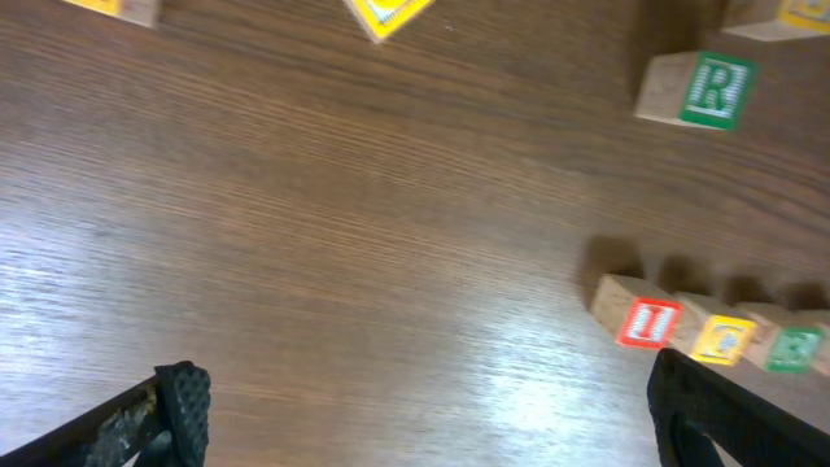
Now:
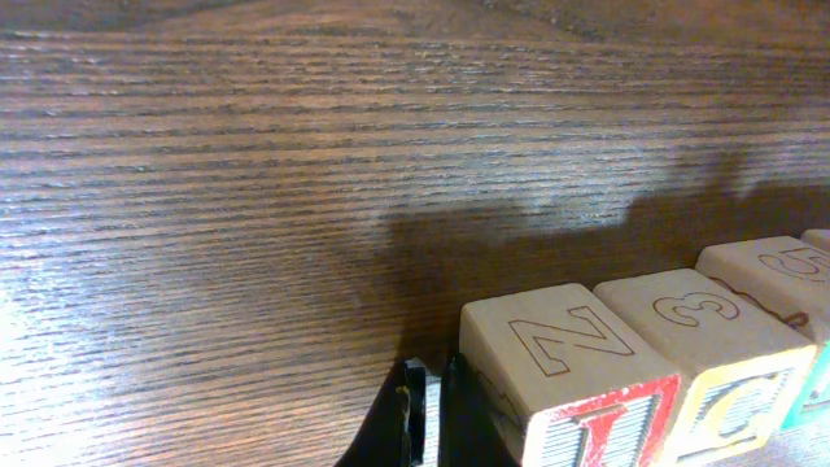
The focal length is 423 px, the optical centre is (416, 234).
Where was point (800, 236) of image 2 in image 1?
[760, 305]
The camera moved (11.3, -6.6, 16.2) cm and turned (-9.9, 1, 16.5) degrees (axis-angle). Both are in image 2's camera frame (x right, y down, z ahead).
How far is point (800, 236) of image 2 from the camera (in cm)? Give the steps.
Same point in image 1: (760, 305)
Lens distortion: small
Corrected for the turn = (760, 305) rotated by (9.9, -1, -16.5) degrees = (746, 133)
Disparity in y = 133 - 236 = -103 px
Pixels from centre = 133 - 234 = -101 px
Depth = (focal length * move down - pixels from centre * move ahead) / disparity = (423 * (-6.6) - (-101) * 16.2) / (-103) = (-2791.8 - (-1636.2)) / (-103) = -1155.6 / (-103) = 11.2 cm
